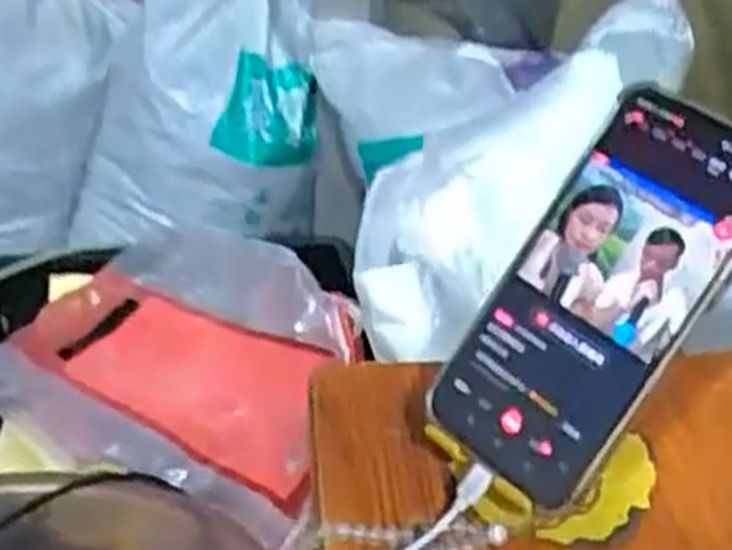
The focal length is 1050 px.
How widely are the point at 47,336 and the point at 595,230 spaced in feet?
2.27

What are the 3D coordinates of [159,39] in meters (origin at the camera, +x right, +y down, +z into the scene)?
(-0.238, -0.272, 1.218)

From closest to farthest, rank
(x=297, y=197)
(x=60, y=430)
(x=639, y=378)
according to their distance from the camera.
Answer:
1. (x=639, y=378)
2. (x=60, y=430)
3. (x=297, y=197)

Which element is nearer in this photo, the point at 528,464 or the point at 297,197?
the point at 528,464

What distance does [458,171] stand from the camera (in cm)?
88.0

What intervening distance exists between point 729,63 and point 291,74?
51.8 cm

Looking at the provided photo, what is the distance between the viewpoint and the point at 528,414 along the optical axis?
425 mm

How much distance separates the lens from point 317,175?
111.1 centimetres

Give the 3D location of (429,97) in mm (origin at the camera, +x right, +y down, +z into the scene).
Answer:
(67, -184, 1085)

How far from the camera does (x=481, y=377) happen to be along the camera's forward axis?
43.7 cm

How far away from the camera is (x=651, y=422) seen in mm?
492

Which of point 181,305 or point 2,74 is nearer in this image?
point 181,305

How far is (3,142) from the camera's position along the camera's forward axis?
1231mm

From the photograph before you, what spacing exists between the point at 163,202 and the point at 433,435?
834mm

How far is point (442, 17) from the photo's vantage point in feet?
4.39

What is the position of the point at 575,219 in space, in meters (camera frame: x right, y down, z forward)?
(0.087, -0.023, 0.433)

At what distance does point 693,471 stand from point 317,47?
0.77 meters

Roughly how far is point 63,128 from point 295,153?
29.7cm

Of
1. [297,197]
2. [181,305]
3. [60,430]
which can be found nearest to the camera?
[60,430]

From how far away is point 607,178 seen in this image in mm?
430

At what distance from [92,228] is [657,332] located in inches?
39.00

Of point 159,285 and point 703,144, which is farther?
point 159,285

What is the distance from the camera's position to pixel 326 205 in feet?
3.76
